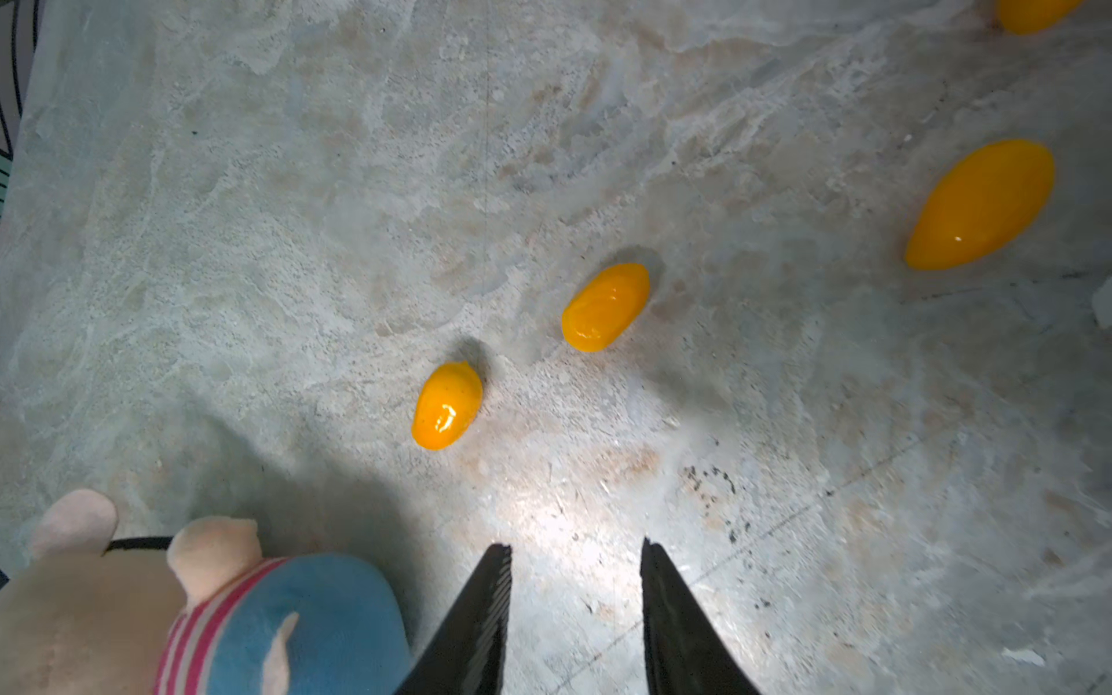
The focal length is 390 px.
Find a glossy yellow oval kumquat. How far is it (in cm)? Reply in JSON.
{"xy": [449, 399], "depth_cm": 15.8}
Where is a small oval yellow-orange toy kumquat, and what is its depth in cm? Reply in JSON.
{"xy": [990, 196], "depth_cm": 11.4}
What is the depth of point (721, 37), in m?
0.15
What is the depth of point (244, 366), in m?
0.21
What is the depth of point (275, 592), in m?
0.15
